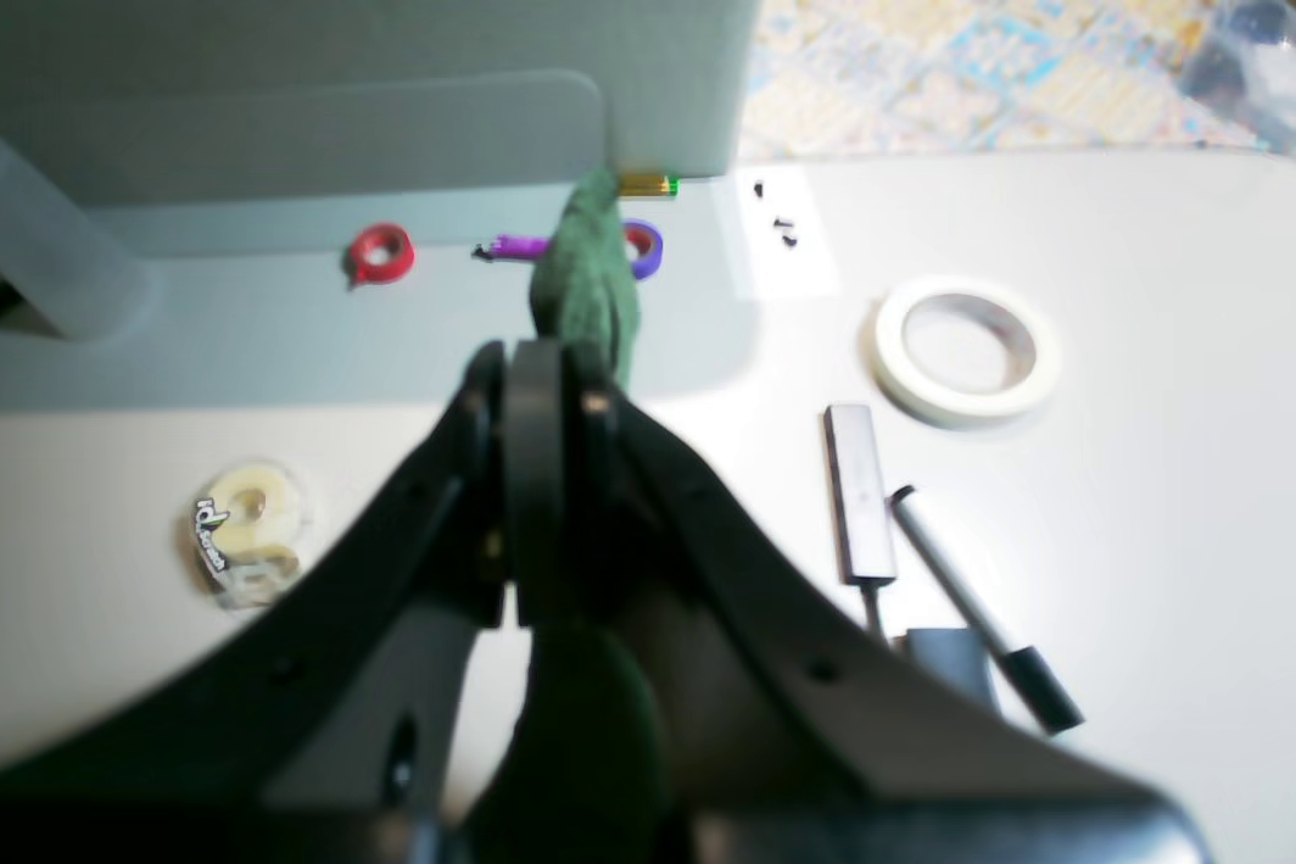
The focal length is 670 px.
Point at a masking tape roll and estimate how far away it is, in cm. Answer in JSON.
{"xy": [972, 296], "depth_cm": 47.6}
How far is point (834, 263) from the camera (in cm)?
51.7
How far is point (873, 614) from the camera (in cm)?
38.6
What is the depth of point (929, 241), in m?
0.521
